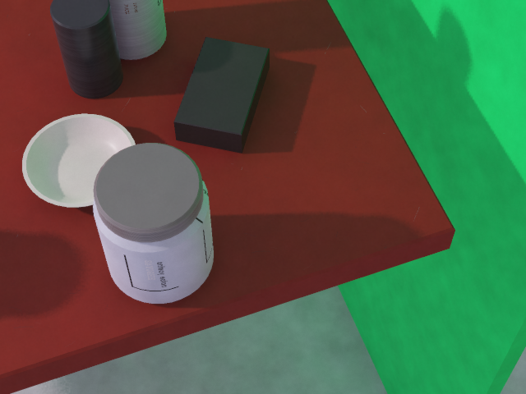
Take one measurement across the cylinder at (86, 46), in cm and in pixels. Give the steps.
Actual span ≈ 4.1 cm
Edge pixels: (61, 52), (116, 41)
Span in the image = √((116 − 61)² + (52 − 41)²) = 56 px
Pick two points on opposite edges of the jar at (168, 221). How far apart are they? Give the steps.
Actual span ≈ 6.9 cm
Edge pixels: (98, 230), (210, 216)
Span in the image = √((210 − 98)² + (230 − 216)²) = 113 px
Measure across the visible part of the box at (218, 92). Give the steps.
Actual span ≈ 5.4 cm
Edge pixels: (188, 83), (256, 105)
Span in the image = √((256 − 188)² + (105 − 83)²) = 71 px
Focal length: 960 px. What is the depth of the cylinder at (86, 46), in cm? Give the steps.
Depth = focal length × actual span / span in the image = 960 × 4.1 / 56 = 70.3 cm
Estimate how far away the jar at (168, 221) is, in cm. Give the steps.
Depth = focal length × actual span / span in the image = 960 × 6.9 / 113 = 58.6 cm
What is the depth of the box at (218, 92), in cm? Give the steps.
Depth = focal length × actual span / span in the image = 960 × 5.4 / 71 = 73.0 cm
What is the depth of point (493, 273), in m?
0.90
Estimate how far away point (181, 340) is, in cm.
144.6
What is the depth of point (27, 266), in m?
0.66
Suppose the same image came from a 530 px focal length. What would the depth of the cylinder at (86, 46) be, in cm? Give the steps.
Depth = focal length × actual span / span in the image = 530 × 4.1 / 56 = 38.8 cm
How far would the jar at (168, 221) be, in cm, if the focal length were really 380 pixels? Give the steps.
Depth = focal length × actual span / span in the image = 380 × 6.9 / 113 = 23.2 cm
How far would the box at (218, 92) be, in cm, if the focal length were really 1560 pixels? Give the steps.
Depth = focal length × actual span / span in the image = 1560 × 5.4 / 71 = 118.6 cm
